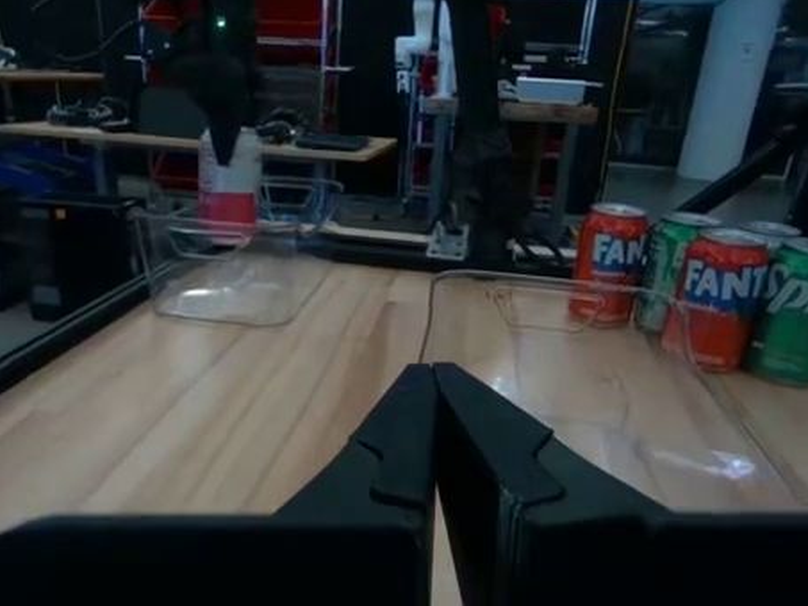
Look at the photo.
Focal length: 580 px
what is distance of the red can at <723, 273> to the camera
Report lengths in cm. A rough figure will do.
About 50 centimeters.

